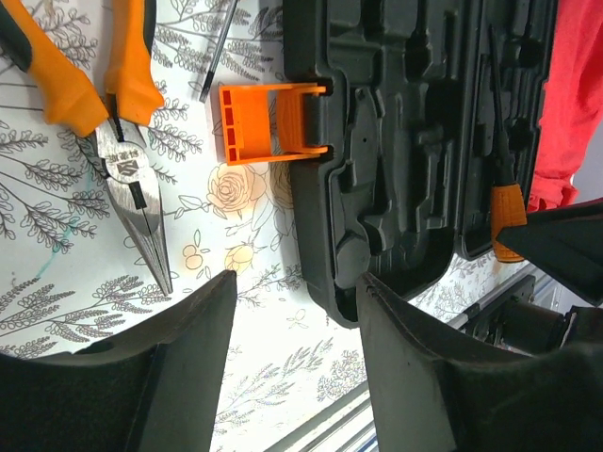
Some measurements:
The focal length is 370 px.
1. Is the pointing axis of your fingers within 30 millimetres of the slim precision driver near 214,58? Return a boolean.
False
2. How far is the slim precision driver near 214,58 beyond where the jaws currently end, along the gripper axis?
Roughly 84 millimetres
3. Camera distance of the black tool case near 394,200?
Roughly 247 millimetres
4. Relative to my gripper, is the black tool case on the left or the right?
Right
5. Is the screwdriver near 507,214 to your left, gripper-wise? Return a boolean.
False
